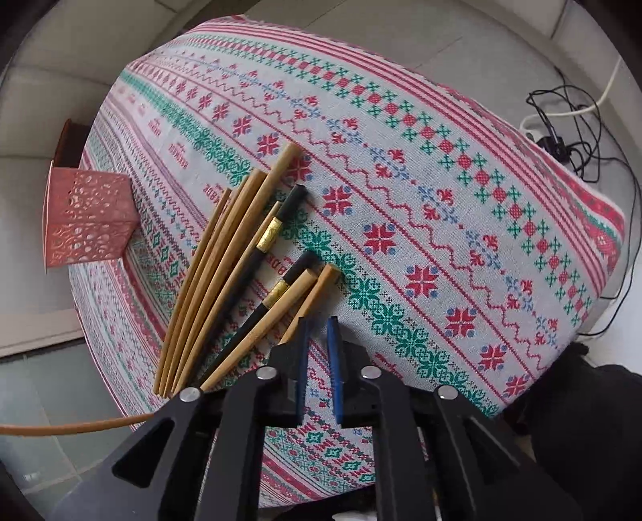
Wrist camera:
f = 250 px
1. What distance separates the point at (125,258) from the camera, in inches?
8.4
2. Tell me the distance from the viewpoint to the point at (351,263). Answer in inches.
4.8
3. I need to know if the loose chopsticks at (225,277) is closer than 11 in to the camera. Reply YES or NO.
YES
4. What's the distance to the point at (303,140) from the camera position, in inches?
4.9
5. What's the depth of the point at (489,428) in this frame, in inches?
1.8
6. Does the gap between the lens and the point at (255,225) exceed 9 in? Reply YES or NO.
NO
7. Judging from the image, how far is the point at (489,428) from the loose chopsticks at (225,277), in inches?
6.1
8. Estimate depth: the point at (169,259). Answer in inches.
6.9
